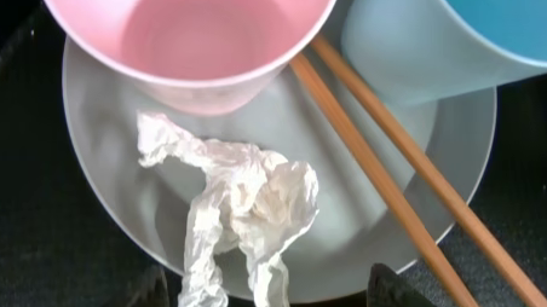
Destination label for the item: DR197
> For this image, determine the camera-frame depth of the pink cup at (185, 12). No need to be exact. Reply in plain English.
The picture puts the pink cup at (185, 12) at a depth of 178 millimeters.
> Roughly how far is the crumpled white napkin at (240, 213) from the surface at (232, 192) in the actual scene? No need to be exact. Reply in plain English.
The actual distance between the crumpled white napkin at (240, 213) and the surface at (232, 192) is close to 8 millimeters.
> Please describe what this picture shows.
The picture shows a grey round dish on a dark surface, holding a crumpled white piece of paper, a pink cup, a light blue cup and a pair of wooden chopsticks.
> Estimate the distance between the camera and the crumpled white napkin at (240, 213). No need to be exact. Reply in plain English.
The crumpled white napkin at (240, 213) appears at a camera distance of 142 millimeters.
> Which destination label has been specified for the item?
The specified destination label is DR197.
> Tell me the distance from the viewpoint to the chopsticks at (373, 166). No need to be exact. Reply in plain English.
Measured from the camera, the chopsticks at (373, 166) are 168 millimeters away.
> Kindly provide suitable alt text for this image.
Cups, chopsticks and crumpled paper on a grey dish.
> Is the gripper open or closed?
The gripper is open.
